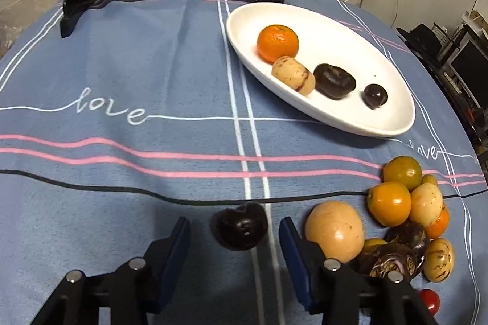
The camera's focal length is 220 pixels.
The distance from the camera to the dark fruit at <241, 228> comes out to 12 cm.
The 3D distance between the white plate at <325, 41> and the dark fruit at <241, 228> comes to 30 cm.
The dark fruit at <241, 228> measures 4 cm across.
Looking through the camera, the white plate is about 28 cm away.
